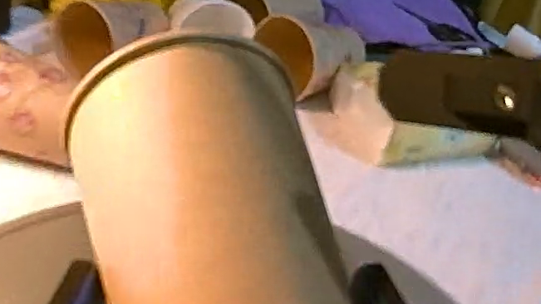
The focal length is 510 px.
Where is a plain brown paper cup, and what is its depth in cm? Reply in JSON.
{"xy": [210, 230], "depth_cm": 9.9}
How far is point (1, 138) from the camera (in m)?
0.293
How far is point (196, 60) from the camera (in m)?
0.123
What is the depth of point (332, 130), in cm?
39.0
